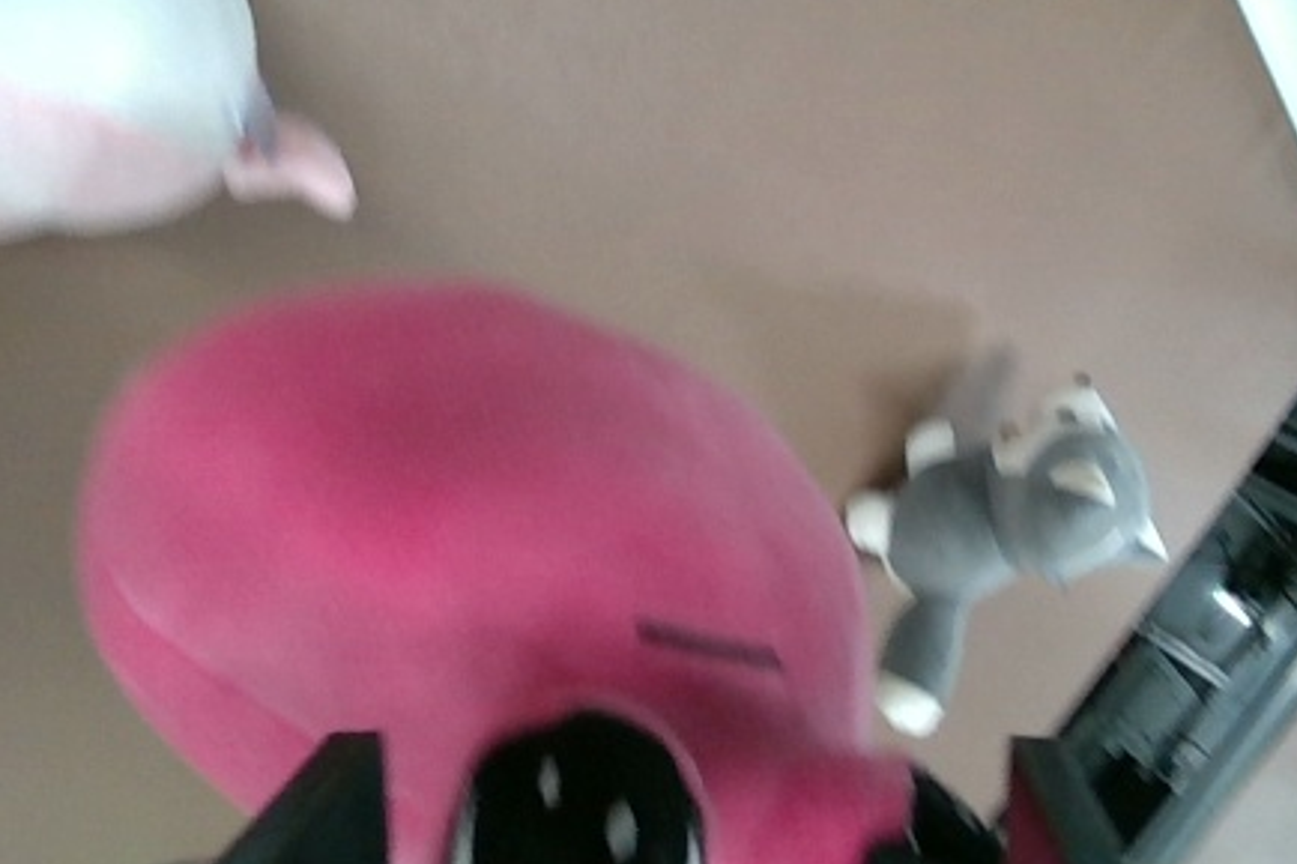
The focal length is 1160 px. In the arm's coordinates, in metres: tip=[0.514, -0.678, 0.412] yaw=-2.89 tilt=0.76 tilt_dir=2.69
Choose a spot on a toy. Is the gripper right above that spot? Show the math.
Toy: pixel (31, 31)
Going straight down, the gripper lands at: (479, 549)
Gap right in the image ≈ -0.032 m
Gap up in the image ≈ 0.066 m
Image right, in the arm's axes = (cos(yaw), sin(yaw)) = (cos(-2.89), sin(-2.89)) = (-0.969, -0.249)
Image up, in the arm's axes = (-sin(yaw), cos(yaw)) = (0.249, -0.969)
Move = gap right * image right + gap up * image up = -0.032 * (-0.969, -0.249) + 0.066 * (0.249, -0.969) = (0.047, -0.056) m
Goal = tip + move = (0.514, -0.678) + (0.047, -0.056) = (0.561, -0.734) m
Distance to move = sqrt(0.047^2 + (-0.056)^2) = 0.073 m
Lined up (within 0.02 m)? 0.073 >= 0.02, so no
